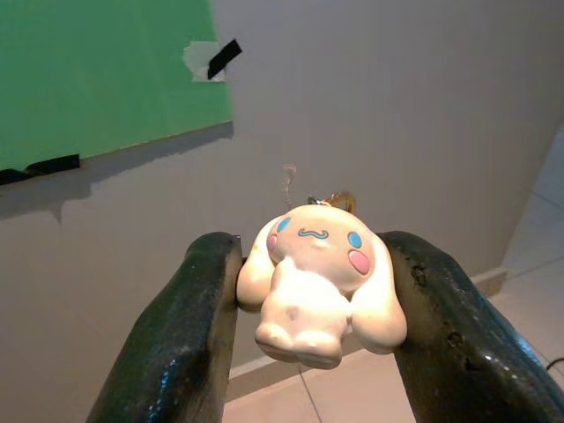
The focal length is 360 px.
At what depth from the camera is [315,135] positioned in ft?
1.801

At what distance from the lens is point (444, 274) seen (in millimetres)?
71

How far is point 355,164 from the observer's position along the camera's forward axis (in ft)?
1.987

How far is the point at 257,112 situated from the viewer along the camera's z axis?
49.6 cm

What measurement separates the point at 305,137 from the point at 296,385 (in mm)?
603

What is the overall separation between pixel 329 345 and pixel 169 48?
1.386ft

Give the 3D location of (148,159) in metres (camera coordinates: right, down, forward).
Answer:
(-0.177, -0.065, 0.479)

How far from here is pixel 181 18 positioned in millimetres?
397

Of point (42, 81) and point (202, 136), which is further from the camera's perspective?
point (202, 136)

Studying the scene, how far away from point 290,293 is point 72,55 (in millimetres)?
421

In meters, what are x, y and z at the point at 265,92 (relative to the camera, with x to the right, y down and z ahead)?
(-0.018, -0.158, 0.485)

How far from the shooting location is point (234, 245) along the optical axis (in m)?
0.089

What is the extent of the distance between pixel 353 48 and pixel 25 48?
396 mm

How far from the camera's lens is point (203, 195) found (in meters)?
0.536

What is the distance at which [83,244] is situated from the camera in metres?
0.515

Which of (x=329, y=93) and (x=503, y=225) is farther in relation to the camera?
(x=503, y=225)

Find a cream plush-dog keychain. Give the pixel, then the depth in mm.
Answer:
(313, 285), 76 mm

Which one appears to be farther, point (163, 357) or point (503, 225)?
point (503, 225)
